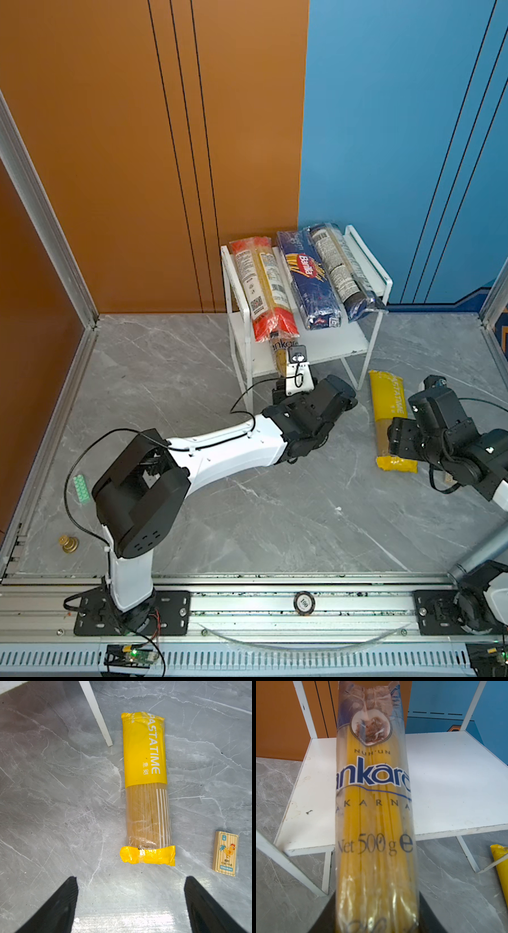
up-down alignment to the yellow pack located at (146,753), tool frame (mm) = up by 47
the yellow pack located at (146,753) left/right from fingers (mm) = right by 26
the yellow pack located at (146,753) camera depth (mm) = 257
